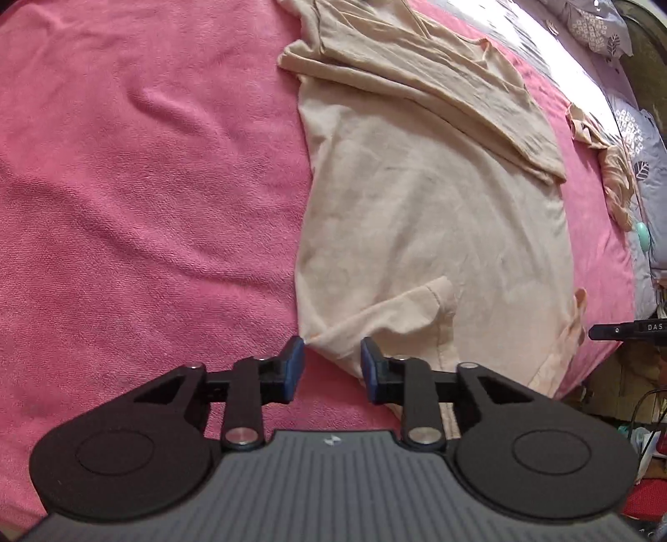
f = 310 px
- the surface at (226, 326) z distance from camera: 17.9 centimetres.
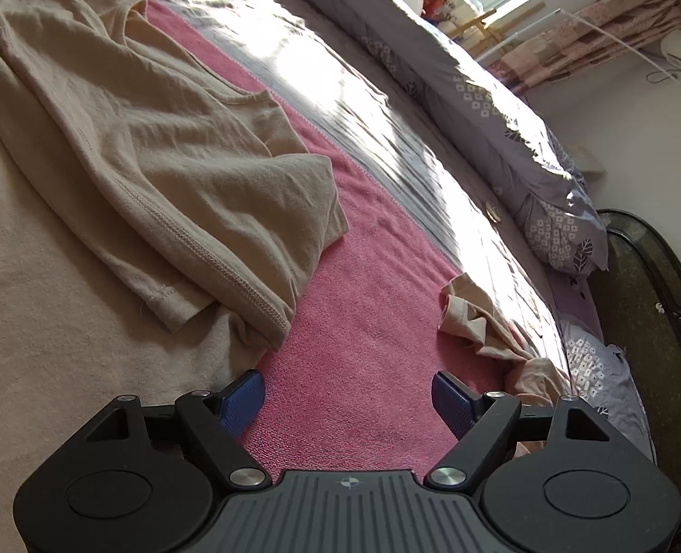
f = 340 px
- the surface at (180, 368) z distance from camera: 12.5 centimetres.
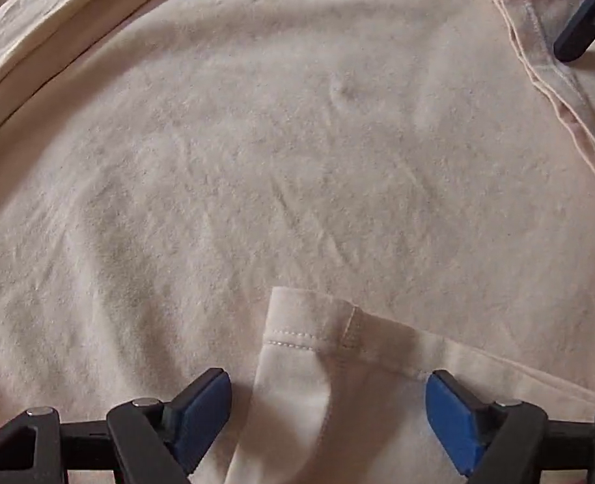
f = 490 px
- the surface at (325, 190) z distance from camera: 17.9 centimetres.
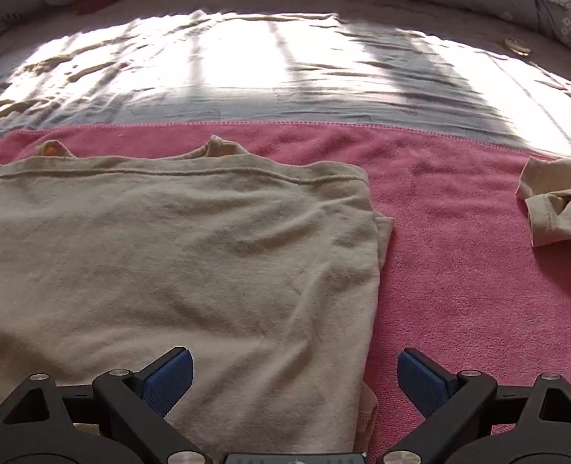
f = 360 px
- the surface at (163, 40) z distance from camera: 47.1 centimetres.
